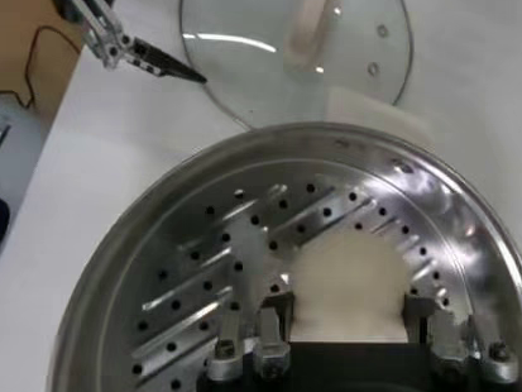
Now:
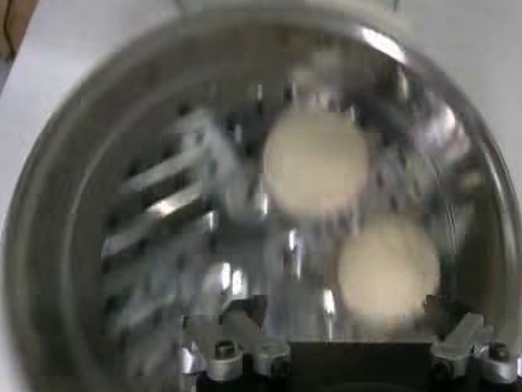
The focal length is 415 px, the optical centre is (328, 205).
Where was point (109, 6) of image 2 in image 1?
[136, 87]
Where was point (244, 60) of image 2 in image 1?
[270, 161]
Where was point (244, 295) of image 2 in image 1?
hidden
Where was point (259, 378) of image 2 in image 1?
on the gripper
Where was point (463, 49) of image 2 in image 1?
[472, 115]
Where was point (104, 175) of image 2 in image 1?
[140, 278]
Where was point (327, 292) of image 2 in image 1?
hidden
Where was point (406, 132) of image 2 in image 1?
[423, 222]
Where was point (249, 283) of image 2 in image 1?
hidden
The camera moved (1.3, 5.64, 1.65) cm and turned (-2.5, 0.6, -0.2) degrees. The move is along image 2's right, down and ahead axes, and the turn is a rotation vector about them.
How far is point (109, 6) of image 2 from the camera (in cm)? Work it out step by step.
Match in image 1: (136, 87)
Lens distortion: small
With the camera's turn undone = (136, 87) rotated by (2.5, -0.6, 0.2) degrees = (128, 66)
Shift in y = 66 - 6 = 60 px
Pixels from centre = 66 - 205 = -139 px
Depth = (focal length × move down - pixels from centre × move ahead) / shift = (415 × 5.64 - (-139) × 1.65) / 60 = (2340.6 - (-229.35)) / 60 = 2569.95 / 60 = 42.8 cm
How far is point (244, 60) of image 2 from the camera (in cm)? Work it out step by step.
Match in image 1: (270, 161)
Lens distortion: small
With the camera's turn undone = (270, 161) rotated by (2.5, -0.6, 0.2) degrees = (265, 142)
Shift in y = 142 - 60 = 82 px
Pixels from centre = 142 - 205 = -63 px
Depth = (focal length × move down - pixels from centre × move ahead) / shift = (415 × 5.64 - (-63) × 1.65) / 82 = (2340.6 - (-103.95)) / 82 = 2444.55 / 82 = 29.8 cm
